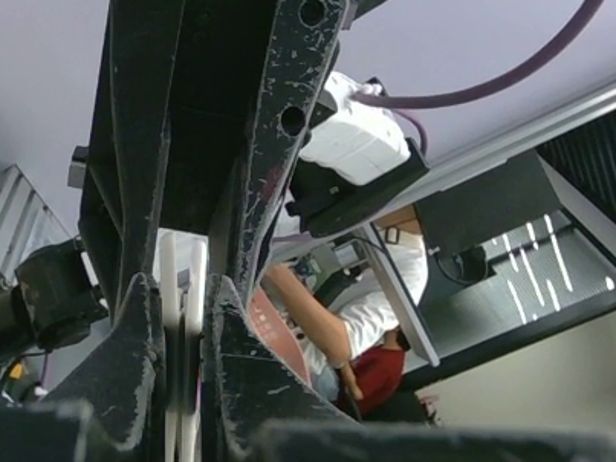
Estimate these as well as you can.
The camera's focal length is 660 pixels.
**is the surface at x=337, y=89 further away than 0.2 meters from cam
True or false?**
True

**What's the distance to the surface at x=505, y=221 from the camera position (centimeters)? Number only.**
116.0

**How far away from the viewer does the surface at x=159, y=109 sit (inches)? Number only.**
7.4

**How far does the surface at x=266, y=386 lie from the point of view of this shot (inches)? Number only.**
3.4

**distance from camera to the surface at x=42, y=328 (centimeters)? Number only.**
56.1

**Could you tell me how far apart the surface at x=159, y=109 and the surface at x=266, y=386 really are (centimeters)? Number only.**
12.3

